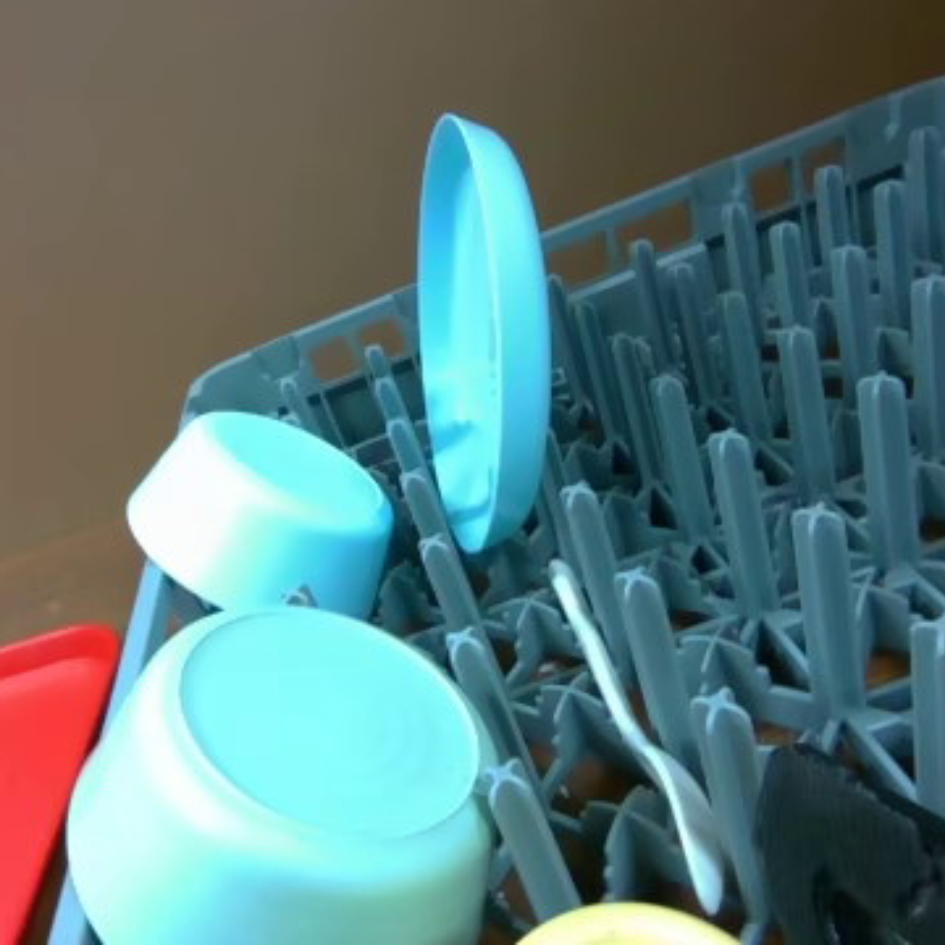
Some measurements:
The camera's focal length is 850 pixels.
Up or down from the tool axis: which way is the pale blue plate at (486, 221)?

Up

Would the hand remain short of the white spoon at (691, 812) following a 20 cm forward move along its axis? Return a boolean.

False

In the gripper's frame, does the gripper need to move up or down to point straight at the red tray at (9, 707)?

Down

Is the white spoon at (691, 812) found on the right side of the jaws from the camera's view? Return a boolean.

True

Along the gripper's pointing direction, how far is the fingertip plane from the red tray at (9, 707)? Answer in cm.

30.5 cm

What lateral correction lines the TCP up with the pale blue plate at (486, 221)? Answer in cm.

4.5 cm to the right

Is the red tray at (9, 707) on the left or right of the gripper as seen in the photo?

Left

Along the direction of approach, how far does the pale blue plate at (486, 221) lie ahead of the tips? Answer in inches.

9.2 in

